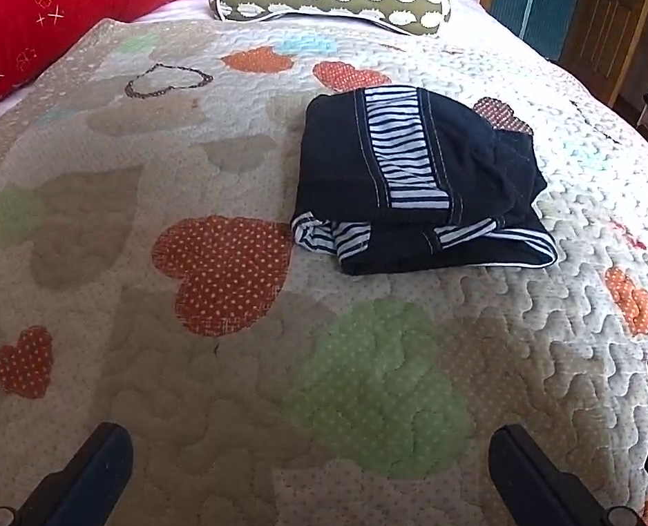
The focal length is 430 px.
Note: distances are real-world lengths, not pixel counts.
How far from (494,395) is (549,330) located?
0.065m

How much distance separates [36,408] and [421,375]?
19.2cm

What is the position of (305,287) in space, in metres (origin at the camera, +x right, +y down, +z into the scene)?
(-0.010, 0.013, 0.231)

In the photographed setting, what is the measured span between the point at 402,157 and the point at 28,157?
0.321m

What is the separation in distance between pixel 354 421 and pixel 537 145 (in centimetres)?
36.1

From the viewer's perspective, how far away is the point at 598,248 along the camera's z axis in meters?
0.283

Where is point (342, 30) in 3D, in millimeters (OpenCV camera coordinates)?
(32, -381, 619)

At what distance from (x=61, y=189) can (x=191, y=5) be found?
2.340 ft

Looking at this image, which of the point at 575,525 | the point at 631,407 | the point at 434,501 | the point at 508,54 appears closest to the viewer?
the point at 575,525

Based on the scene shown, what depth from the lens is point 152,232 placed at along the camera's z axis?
254mm

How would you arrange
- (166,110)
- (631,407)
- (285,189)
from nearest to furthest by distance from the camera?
(631,407) → (285,189) → (166,110)

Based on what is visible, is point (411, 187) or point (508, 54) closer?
point (411, 187)

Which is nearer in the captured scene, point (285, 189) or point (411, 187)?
point (411, 187)

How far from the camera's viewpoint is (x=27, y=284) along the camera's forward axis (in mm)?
215

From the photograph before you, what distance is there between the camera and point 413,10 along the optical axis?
615 millimetres

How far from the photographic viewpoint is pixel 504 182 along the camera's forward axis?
0.794 feet

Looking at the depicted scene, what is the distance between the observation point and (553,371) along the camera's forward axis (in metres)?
0.208

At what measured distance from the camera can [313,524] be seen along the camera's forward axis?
5.94 inches

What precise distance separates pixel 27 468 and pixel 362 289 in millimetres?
197

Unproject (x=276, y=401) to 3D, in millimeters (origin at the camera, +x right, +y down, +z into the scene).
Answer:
(-21, 63, 184)

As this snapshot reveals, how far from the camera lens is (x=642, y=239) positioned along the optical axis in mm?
301

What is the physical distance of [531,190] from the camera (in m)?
0.259

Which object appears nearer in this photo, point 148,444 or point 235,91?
point 148,444
